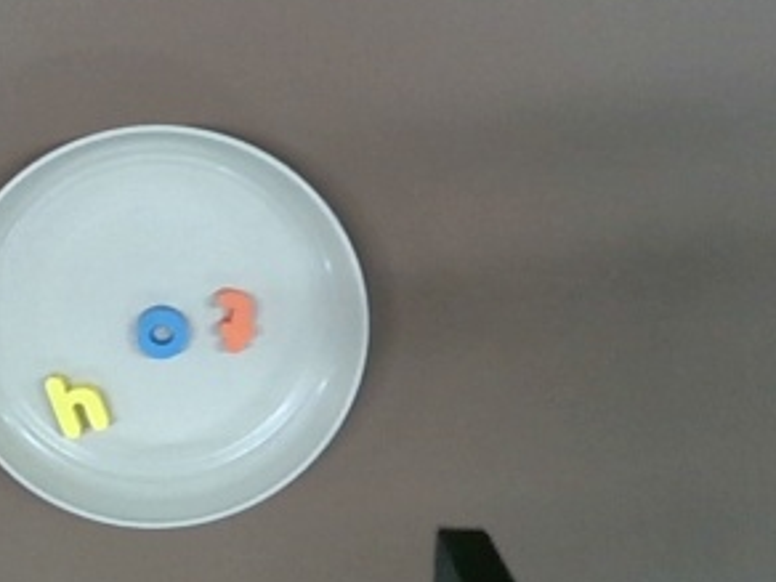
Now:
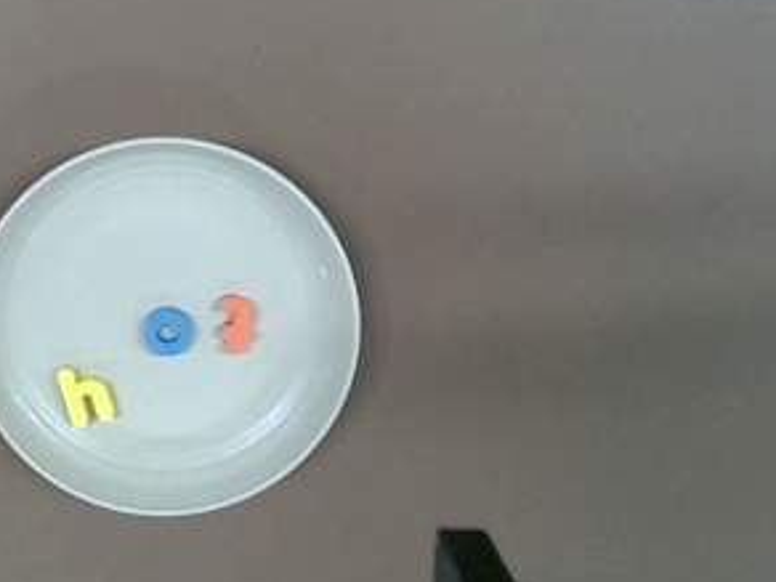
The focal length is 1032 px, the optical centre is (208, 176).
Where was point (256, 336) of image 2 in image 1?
[256, 332]
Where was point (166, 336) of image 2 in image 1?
[159, 337]
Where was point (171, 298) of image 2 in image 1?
[164, 297]
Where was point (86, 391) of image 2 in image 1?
[77, 400]
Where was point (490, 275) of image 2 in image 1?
[503, 253]
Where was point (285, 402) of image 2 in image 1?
[291, 400]
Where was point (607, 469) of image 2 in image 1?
[632, 450]
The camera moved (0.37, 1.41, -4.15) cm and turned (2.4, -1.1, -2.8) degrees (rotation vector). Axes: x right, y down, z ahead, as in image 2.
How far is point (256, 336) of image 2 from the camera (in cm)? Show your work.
Match in image 1: (256, 332)
Lens distortion: small
Without the rotation = (256, 332) rotated by (-2.4, 1.1, 2.8) degrees = (267, 379)
Shift in y = 379 - 336 = 43 px
Pixels from centre = 379 - 176 = 203 px
Depth = (focal length * move down - pixels from centre * move ahead) / shift = (1032 * 1.41 - 203 * (-4.15)) / 43 = (1455.12 - (-842.45)) / 43 = 2297.57 / 43 = 53.4 cm
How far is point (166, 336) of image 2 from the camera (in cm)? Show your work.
Match in image 1: (159, 337)
Lens distortion: small
Without the rotation = (159, 337) rotated by (-2.4, 1.1, 2.8) degrees = (170, 379)
Shift in y = 379 - 336 = 43 px
Pixels from centre = 379 - 176 = 203 px
Depth = (focal length * move down - pixels from centre * move ahead) / shift = (1032 * 1.41 - 203 * (-4.15)) / 43 = (1455.12 - (-842.45)) / 43 = 2297.57 / 43 = 53.4 cm
